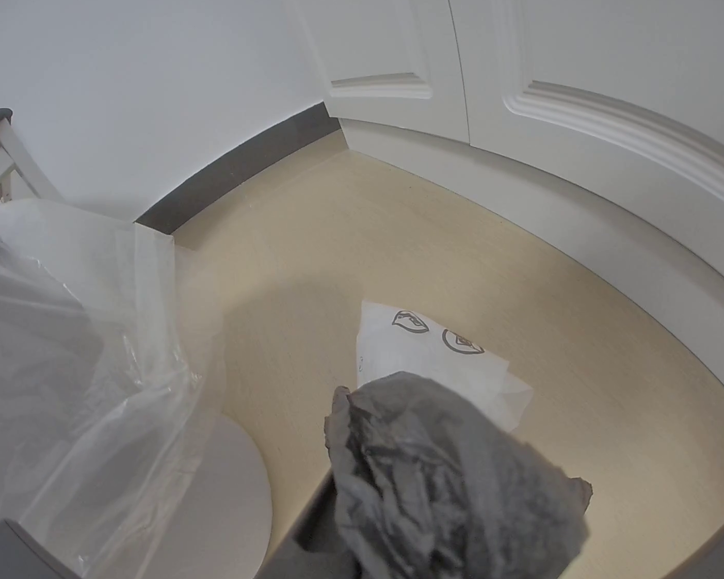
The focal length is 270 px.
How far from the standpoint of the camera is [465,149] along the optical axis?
0.278 m

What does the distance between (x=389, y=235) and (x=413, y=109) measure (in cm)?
16.5

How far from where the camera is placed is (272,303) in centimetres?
32.7

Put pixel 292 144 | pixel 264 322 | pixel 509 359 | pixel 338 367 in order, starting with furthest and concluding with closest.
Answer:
pixel 292 144, pixel 264 322, pixel 338 367, pixel 509 359

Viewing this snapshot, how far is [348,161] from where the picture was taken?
0.553m

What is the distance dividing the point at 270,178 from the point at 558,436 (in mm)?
734

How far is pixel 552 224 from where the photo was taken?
231mm

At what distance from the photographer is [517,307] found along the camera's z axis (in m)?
0.221

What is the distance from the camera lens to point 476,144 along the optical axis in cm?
25.1

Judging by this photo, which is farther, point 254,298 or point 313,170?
point 313,170

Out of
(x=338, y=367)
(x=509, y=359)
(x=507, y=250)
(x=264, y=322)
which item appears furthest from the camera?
(x=264, y=322)

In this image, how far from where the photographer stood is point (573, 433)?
0.141 metres

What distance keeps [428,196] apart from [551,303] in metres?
0.231

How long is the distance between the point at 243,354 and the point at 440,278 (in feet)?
0.769

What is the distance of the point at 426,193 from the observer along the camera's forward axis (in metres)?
0.382

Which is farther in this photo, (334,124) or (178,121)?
(334,124)

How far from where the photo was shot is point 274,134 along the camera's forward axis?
0.670m

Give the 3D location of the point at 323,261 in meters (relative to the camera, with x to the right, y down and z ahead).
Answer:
(-0.050, -0.037, 0.348)

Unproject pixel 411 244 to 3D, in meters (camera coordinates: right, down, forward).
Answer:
(0.059, -0.055, 0.318)

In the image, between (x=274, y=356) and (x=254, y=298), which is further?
(x=254, y=298)

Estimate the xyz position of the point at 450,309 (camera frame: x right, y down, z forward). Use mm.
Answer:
(83, 18, 243)

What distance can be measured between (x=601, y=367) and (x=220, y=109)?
2.824 ft

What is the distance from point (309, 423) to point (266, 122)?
2.445 ft
